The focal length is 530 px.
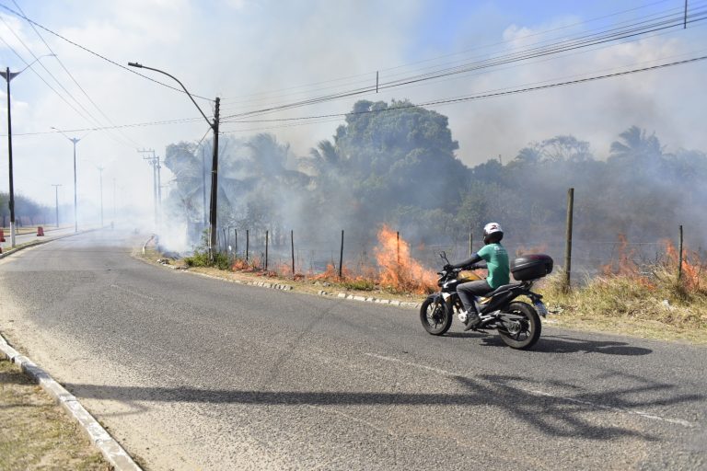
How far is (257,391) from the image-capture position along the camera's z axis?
5.35 meters

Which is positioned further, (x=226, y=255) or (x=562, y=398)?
(x=226, y=255)

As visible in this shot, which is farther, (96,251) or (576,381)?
(96,251)

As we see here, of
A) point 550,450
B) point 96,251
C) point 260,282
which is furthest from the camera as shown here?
point 96,251

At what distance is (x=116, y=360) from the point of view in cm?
666

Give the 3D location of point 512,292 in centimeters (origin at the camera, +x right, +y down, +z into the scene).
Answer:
(214, 77, 708)

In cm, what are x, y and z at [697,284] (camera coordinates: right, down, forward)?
(633, 91, 970)

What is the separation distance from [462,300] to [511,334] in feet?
2.87

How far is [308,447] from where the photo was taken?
13.1 ft

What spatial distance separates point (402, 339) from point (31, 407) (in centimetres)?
465

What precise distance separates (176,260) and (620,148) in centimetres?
4131

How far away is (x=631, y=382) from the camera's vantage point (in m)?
5.41

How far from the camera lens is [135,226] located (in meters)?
77.5

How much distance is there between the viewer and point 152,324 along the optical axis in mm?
8969

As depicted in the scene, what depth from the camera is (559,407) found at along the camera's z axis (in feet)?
15.4

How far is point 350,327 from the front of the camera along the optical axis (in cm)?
868

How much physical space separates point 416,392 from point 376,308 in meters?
5.79

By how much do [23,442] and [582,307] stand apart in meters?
9.23

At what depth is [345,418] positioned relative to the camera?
457 centimetres

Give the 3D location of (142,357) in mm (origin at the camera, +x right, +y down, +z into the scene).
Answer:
(-2721, 1571, 6777)

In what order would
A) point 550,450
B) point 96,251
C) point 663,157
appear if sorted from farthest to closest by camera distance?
point 663,157 > point 96,251 > point 550,450

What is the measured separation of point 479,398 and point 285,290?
9.91 metres
